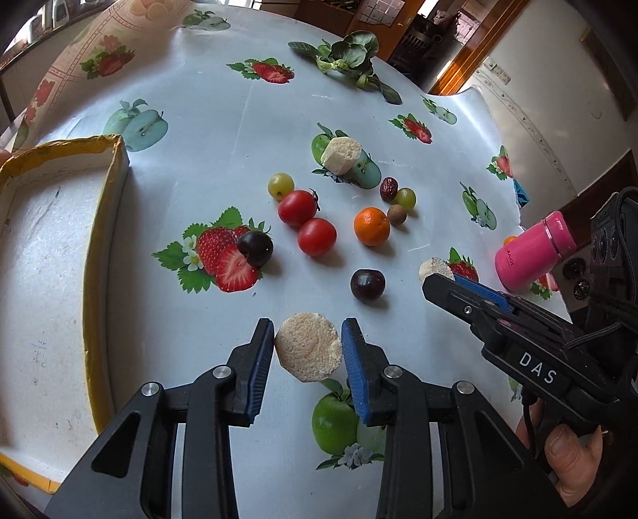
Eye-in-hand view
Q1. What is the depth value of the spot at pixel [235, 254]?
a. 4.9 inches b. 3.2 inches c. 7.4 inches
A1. c.

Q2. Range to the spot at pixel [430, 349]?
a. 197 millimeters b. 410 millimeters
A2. a.

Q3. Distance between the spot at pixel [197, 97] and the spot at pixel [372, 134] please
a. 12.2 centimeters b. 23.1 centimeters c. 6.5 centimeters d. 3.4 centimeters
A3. b.

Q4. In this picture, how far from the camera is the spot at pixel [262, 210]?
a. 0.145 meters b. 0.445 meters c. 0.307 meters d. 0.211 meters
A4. d.

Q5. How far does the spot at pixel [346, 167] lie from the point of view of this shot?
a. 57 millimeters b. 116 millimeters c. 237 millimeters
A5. c.

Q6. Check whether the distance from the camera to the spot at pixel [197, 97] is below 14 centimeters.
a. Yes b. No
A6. b.

